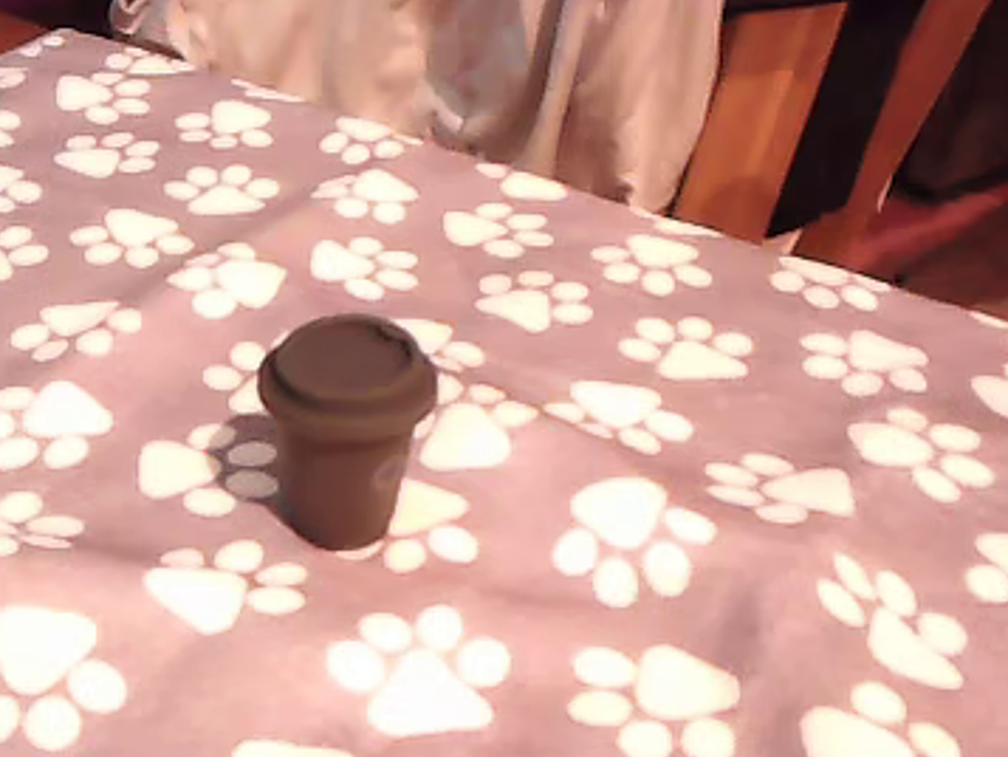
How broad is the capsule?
3 cm.
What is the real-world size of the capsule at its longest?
5 cm.
